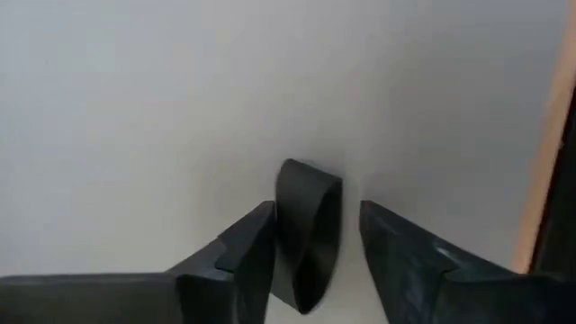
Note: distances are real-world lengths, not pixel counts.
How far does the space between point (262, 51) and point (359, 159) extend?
2.11 inches

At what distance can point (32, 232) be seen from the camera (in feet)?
0.446

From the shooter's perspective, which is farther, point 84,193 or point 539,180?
point 84,193

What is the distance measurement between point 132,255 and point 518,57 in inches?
6.78

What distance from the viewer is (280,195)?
0.111 metres

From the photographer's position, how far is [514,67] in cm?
9.8

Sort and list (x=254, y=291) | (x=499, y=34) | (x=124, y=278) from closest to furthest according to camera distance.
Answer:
(x=124, y=278)
(x=254, y=291)
(x=499, y=34)

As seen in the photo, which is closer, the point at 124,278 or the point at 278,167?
the point at 124,278

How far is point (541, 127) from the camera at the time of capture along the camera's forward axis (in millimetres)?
101

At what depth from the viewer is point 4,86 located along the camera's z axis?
0.118 meters

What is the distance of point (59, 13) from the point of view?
10.9 cm

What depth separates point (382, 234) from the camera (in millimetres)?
85

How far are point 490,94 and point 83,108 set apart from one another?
0.155m

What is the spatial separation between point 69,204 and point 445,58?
165mm

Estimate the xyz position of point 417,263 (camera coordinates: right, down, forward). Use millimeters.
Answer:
(29, 22, 66)

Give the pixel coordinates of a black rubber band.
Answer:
(306,225)

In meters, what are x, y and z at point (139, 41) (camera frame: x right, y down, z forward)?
(-0.056, -0.046, 0.108)

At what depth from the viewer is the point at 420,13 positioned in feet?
0.316
